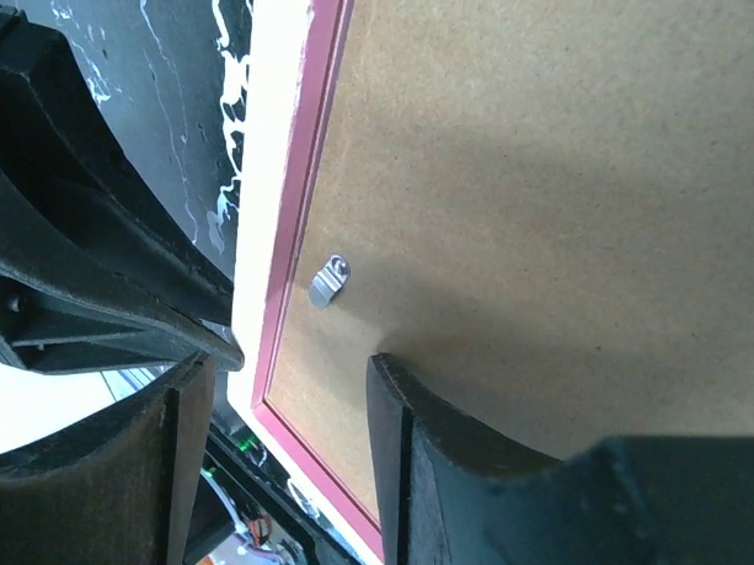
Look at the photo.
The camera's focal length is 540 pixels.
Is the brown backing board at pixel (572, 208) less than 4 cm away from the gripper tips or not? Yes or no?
no

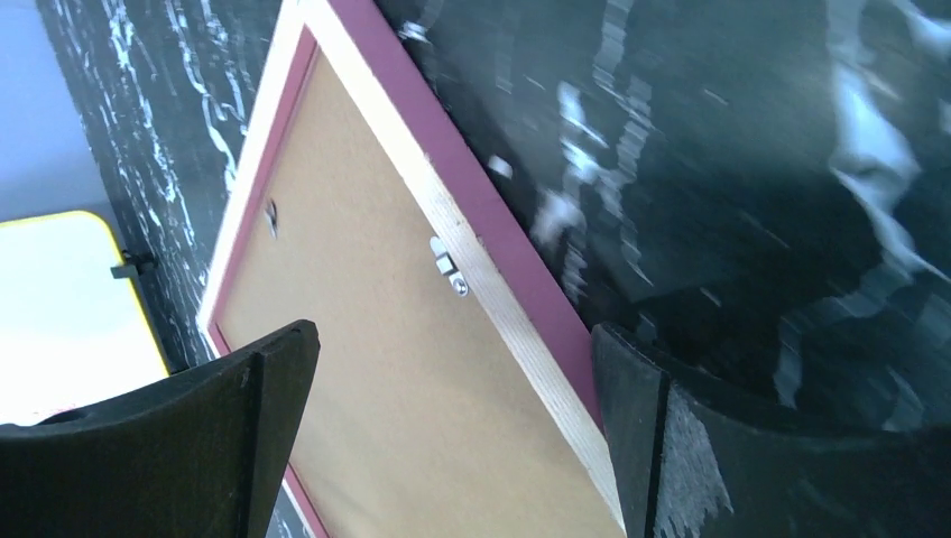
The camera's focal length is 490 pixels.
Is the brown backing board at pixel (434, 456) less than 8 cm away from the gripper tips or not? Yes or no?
no

